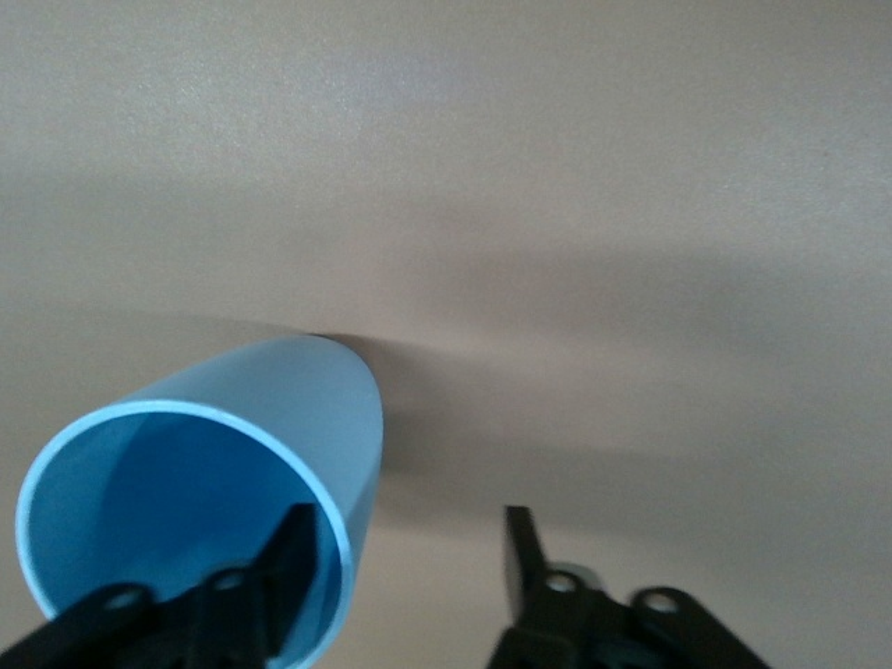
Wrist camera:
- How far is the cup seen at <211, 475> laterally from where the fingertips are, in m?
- left: 0.071 meters
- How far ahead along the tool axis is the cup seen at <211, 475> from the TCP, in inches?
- 0.9 inches
